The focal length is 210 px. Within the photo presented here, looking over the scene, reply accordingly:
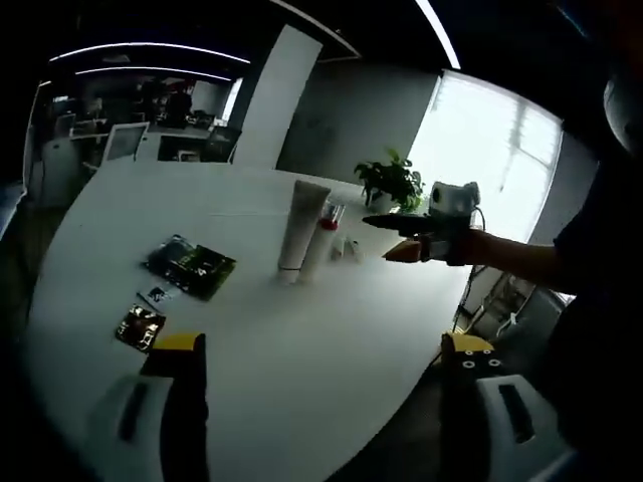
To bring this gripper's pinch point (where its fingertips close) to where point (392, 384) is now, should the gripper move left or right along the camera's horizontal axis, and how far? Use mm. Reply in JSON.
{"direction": "right", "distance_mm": 101}

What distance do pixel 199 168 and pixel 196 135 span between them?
67.61 inches

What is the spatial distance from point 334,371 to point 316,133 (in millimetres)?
3634

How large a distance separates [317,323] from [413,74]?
3234 mm

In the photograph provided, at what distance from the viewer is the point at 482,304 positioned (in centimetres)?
174.0

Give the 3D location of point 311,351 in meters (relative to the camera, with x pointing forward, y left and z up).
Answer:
(0.269, 0.019, -0.155)

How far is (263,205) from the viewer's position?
0.67 meters

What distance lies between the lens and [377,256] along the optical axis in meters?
0.62

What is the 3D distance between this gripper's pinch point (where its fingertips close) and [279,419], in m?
0.16

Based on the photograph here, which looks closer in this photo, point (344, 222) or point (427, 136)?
point (344, 222)

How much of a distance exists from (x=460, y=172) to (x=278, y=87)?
102.58 inches

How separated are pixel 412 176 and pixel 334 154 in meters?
2.32

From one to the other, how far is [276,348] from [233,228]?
12.77 inches

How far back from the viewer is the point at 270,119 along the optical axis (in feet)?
8.45

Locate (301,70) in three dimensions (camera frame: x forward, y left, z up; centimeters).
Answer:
(234.7, 34.7, 249.2)

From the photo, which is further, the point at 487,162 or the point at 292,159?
the point at 292,159

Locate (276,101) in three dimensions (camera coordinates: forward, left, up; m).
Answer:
(2.451, 0.684, 1.952)

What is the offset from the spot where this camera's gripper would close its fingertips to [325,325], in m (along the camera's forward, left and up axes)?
(0.198, -0.001, -0.085)

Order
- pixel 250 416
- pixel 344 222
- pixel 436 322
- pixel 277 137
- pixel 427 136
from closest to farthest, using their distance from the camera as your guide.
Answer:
1. pixel 250 416
2. pixel 436 322
3. pixel 344 222
4. pixel 427 136
5. pixel 277 137

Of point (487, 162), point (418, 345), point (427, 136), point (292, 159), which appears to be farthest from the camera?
point (292, 159)

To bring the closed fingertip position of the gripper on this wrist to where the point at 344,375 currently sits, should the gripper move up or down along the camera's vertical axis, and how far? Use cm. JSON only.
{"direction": "down", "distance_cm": 13.3}

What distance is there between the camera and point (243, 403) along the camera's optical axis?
16.9 centimetres

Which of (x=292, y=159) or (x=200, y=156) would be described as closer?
(x=200, y=156)

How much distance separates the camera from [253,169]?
3.474ft

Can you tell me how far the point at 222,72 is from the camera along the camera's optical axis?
3821mm

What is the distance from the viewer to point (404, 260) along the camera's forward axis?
0.24 meters

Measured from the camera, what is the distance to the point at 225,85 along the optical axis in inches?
166.55
